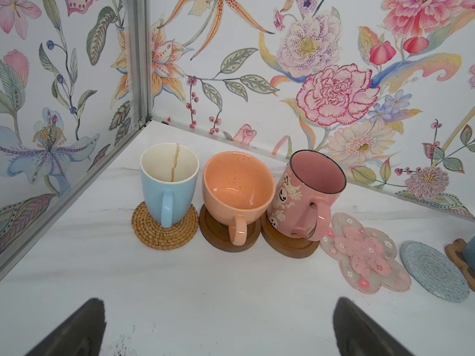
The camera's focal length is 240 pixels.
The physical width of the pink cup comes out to 3.2 inches.
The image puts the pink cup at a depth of 12.9 inches.
